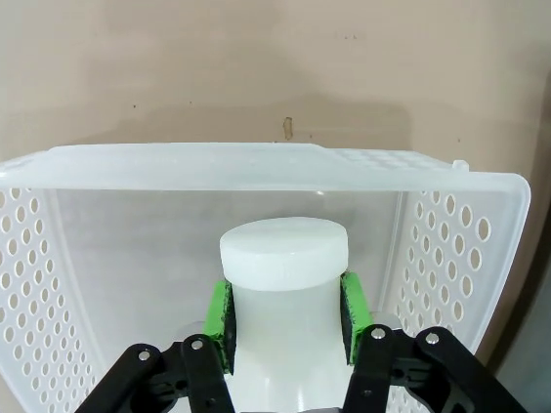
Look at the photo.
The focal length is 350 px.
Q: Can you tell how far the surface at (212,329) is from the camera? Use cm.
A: 11.4 cm
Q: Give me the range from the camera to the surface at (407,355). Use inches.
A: 3.9 in
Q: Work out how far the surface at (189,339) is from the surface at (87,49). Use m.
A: 0.133 m
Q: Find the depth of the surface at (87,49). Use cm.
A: 13.7 cm
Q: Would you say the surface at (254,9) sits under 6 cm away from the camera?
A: nope
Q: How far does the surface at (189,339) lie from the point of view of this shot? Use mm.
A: 109 mm
